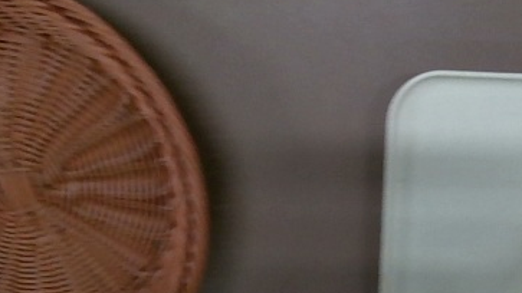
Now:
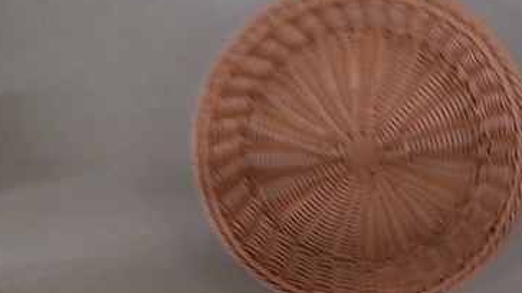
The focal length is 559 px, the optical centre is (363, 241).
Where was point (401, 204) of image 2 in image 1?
[75, 258]
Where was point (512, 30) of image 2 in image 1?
[217, 60]
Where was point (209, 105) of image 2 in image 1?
out of view
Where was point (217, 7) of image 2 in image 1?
out of view
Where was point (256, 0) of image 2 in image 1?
out of view
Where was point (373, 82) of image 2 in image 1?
[30, 99]
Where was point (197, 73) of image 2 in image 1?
out of view
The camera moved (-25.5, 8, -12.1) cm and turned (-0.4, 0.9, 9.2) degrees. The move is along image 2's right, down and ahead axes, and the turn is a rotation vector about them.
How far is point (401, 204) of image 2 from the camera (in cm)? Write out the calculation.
Match in image 1: (75, 258)
Lens distortion: small
With the camera's turn undone = (75, 258) rotated by (0.4, -0.9, -9.2) degrees = (70, 301)
Disparity in x = 70 - 401 = -331 px
Pixels from centre = 70 - 363 = -293 px
Depth = (focal length * move right - pixels from centre * move ahead) / disparity = (559 * (-25.5) - (-293) * (-12.1)) / (-331) = (-14254.5 - 3545.3) / (-331) = -17799.8 / (-331) = 53.8 cm
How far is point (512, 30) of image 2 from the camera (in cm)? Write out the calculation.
Match in image 1: (217, 60)
Lens distortion: small
With the camera's turn undone = (217, 60) rotated by (0.4, -0.9, -9.2) degrees = (180, 81)
Disparity in x = 180 - 512 = -332 px
Pixels from centre = 180 - 363 = -183 px
Depth = (focal length * move right - pixels from centre * move ahead) / disparity = (559 * (-25.5) - (-183) * (-12.1)) / (-332) = (-14254.5 - 2214.3) / (-332) = -16468.8 / (-332) = 49.6 cm
